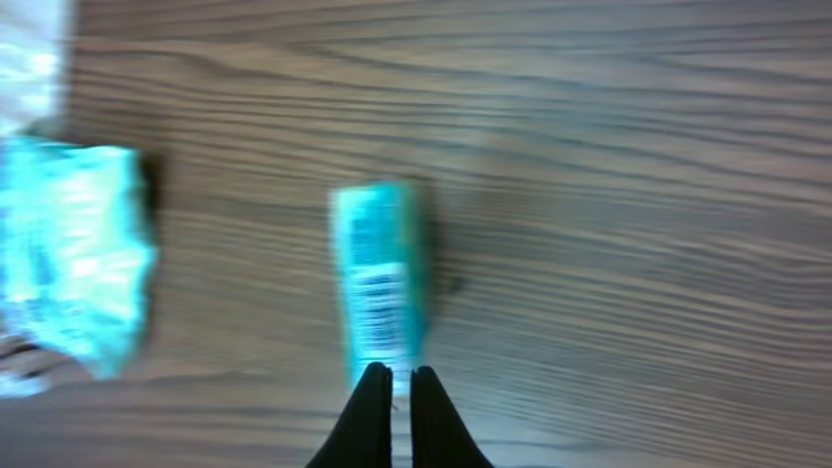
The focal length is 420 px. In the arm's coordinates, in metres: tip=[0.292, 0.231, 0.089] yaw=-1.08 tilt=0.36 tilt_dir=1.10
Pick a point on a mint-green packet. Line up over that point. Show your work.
Mint-green packet: at (79, 252)
Going straight down, the gripper lands at: (458, 281)
Offset right in the picture ≈ -0.177 m
Offset up in the picture ≈ 0.010 m
Picture right, in the arm's axes = (cos(yaw), sin(yaw)) = (cos(-1.08), sin(-1.08)) = (0.471, -0.882)
Picture up, in the arm's axes = (-sin(yaw), cos(yaw)) = (0.882, 0.471)
Move = offset right × picture right + offset up × picture up = -0.177 × (0.471, -0.882) + 0.010 × (0.882, 0.471) = (-0.075, 0.161) m
Goal = tip + move = (0.292, 0.231) + (-0.075, 0.161) = (0.217, 0.392) m
Distance to move = √((-0.075)² + 0.161²) = 0.178 m
Lined up to begin with (within 0.02 m)? 0.178 ≥ 0.02, so no
